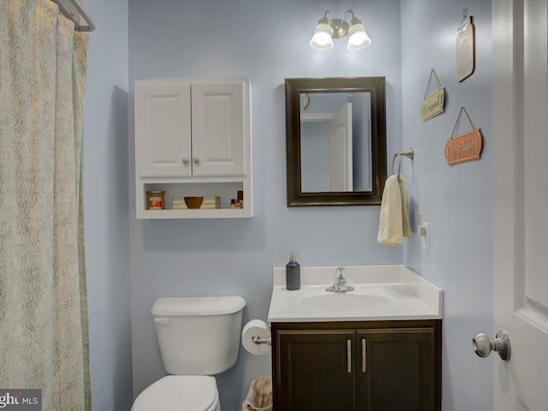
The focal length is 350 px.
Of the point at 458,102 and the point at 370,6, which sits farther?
the point at 370,6

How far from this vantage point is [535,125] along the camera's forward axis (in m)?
0.69

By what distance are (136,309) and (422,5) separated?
218 centimetres

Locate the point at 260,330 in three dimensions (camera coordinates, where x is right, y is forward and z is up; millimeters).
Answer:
(-64, 1760, -619)

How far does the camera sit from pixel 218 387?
2.06 m

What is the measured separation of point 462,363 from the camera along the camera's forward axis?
1.29 meters

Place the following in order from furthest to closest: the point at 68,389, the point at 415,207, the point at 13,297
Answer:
the point at 415,207 > the point at 68,389 > the point at 13,297

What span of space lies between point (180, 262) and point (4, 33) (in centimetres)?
135

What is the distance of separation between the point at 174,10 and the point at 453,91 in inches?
63.0

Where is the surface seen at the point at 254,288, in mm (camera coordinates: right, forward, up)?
(-113, 2049, -481)

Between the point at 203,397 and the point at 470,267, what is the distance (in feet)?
4.07

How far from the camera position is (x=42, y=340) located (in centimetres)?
116

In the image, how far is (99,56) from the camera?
177 cm

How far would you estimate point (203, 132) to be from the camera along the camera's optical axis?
1856 millimetres

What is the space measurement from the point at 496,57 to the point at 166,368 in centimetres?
197

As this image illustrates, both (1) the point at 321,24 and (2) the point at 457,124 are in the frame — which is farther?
(1) the point at 321,24

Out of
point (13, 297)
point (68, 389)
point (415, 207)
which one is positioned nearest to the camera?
point (13, 297)

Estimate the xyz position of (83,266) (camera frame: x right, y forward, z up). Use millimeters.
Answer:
(-775, 1466, -249)

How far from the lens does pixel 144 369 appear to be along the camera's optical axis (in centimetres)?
208

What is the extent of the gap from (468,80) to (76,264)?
5.05 feet

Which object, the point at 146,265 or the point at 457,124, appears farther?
the point at 146,265

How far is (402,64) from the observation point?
1.97 meters

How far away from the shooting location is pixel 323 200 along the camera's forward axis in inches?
79.2
